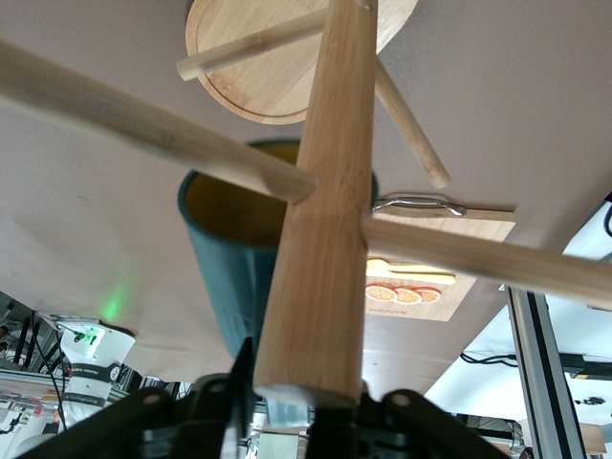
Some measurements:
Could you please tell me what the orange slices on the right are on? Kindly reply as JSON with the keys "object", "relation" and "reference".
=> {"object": "orange slices", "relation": "on", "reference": "rectangular wooden board"}
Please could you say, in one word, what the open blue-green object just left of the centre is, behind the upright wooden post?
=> Cup
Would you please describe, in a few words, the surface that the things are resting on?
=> A plain greyish-beige tabletop
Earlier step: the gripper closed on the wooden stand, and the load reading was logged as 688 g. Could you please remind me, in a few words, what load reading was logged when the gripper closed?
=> 688 g
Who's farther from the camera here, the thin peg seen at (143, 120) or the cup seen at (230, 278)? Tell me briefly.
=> I think the cup.
